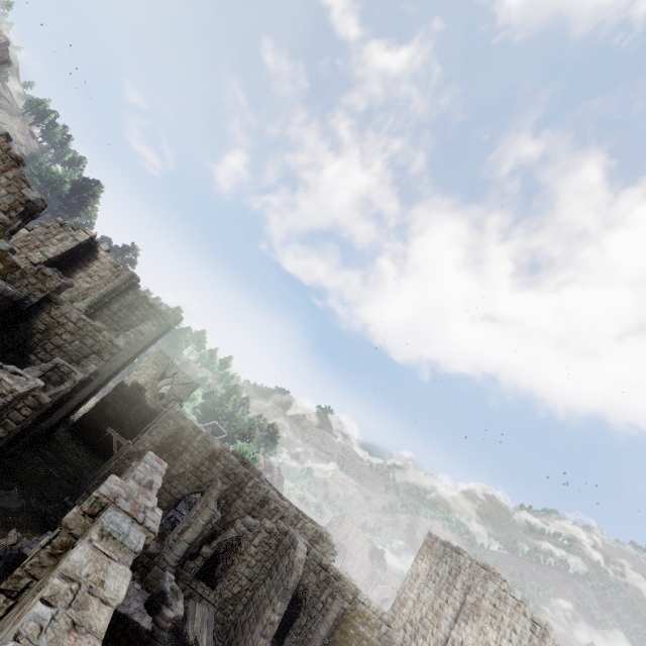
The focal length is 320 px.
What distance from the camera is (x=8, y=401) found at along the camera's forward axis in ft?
29.4

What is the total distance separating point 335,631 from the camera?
65.1 feet

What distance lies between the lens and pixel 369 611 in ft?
68.4

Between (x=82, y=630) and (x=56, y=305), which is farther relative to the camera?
(x=56, y=305)

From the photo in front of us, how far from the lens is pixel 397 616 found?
21625 millimetres

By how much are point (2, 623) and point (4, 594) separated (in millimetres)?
1019

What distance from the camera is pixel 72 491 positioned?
1989 centimetres

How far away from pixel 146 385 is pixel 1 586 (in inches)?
1259

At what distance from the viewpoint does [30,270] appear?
1758 centimetres

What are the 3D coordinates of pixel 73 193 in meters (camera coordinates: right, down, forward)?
(-40.90, -21.23, 52.88)

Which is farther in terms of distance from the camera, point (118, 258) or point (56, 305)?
point (118, 258)

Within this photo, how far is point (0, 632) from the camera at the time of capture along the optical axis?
3.38 m

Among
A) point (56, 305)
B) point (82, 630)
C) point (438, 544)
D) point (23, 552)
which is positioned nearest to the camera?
point (82, 630)

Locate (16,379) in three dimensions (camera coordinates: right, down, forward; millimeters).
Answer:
(-9114, 1667, 9609)

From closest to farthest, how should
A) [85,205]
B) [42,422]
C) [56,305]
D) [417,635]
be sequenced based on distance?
[42,422] < [56,305] < [417,635] < [85,205]

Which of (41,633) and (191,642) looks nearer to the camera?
(41,633)

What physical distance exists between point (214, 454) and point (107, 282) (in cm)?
1697

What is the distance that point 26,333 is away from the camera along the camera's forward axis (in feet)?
56.7

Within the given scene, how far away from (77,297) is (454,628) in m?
34.6

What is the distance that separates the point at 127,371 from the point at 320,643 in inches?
2670

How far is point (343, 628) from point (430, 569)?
22.8ft

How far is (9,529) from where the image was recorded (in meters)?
13.6

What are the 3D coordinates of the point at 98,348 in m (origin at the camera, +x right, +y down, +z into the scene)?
(-12.90, 1.48, 18.55)
